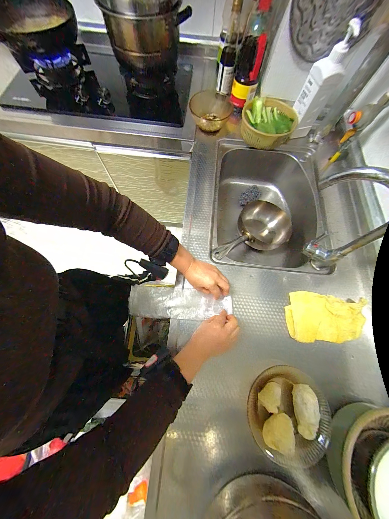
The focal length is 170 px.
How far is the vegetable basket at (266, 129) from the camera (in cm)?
66.7
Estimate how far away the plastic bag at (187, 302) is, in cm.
46.0
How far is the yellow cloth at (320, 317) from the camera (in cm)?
46.8
